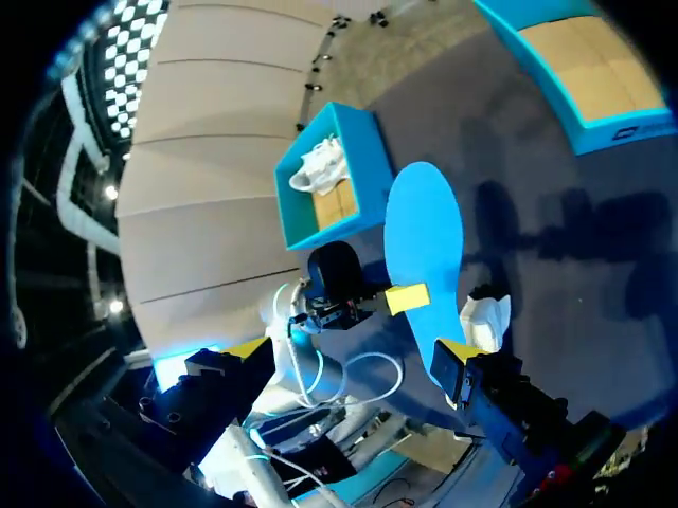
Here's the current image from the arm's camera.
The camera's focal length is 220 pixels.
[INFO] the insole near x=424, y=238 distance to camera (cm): 20.8
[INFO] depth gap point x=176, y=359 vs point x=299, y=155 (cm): 57.1
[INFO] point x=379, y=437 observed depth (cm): 119.6
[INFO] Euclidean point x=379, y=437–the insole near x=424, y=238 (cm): 161.2
